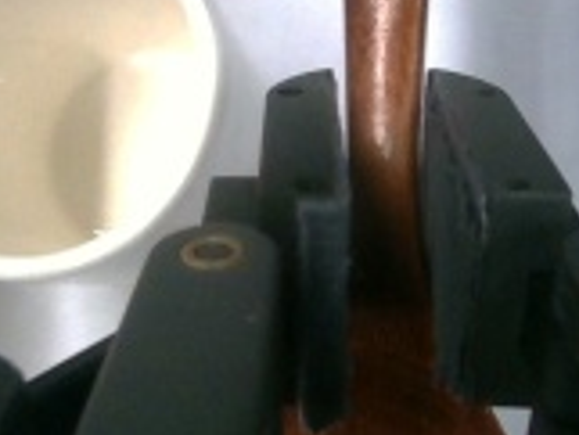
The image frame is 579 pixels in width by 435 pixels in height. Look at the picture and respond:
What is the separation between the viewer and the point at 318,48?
0.193m

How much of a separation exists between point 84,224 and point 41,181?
0.014 m

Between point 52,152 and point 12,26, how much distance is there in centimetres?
3.8

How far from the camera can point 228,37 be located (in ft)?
0.645

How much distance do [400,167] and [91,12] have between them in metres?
0.095

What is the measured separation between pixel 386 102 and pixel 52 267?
0.202ft

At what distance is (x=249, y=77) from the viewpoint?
19.4cm

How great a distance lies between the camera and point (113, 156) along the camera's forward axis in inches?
7.58

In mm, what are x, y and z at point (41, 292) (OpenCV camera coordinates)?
(-62, 19, 198)

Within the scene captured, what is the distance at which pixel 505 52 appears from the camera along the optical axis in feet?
0.612

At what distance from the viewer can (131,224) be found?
12.3 centimetres

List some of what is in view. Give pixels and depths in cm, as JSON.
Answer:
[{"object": "brown wooden spoon", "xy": [386, 142], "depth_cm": 9.4}, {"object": "small white cup", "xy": [34, 88], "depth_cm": 17.3}]

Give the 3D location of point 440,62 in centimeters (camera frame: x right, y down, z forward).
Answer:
(3.7, -3.8, 18.9)

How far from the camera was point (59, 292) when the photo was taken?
0.646 ft

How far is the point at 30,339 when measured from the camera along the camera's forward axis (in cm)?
19.7
